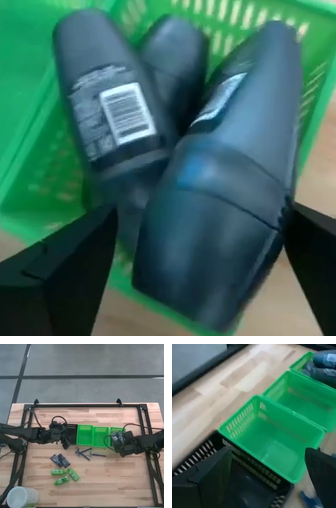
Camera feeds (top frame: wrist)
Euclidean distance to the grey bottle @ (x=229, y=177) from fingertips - 3 centimeters.
